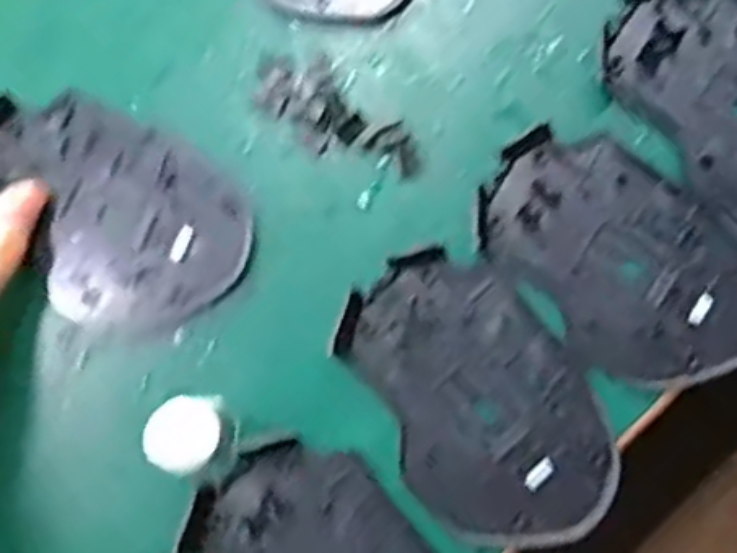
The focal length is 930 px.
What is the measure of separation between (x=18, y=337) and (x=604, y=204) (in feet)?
0.748

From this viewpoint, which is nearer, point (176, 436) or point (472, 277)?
point (176, 436)

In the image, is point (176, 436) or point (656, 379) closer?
point (176, 436)

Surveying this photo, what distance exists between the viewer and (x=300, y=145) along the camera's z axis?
36.4 centimetres

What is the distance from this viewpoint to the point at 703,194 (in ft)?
1.169

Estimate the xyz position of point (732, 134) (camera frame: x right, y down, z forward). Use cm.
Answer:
(14.3, -5.6, 35.8)

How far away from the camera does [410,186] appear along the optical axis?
363mm

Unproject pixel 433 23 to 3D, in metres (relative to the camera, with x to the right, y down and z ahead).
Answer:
(0.027, -0.103, 0.374)

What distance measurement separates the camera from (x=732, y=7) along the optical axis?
0.365 metres

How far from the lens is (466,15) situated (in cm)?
37.4

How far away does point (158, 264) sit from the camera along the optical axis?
0.365m

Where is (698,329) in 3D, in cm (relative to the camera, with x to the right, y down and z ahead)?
(12.3, 2.0, 34.6)

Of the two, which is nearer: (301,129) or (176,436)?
(176,436)

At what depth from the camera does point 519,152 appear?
35.6 centimetres

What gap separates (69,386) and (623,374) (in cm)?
20.8

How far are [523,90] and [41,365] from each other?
0.214 meters

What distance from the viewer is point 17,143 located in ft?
1.218

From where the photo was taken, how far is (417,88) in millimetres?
371

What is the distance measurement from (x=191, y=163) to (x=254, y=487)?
0.125 metres

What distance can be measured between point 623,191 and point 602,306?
0.045 metres

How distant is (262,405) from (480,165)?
0.407 feet
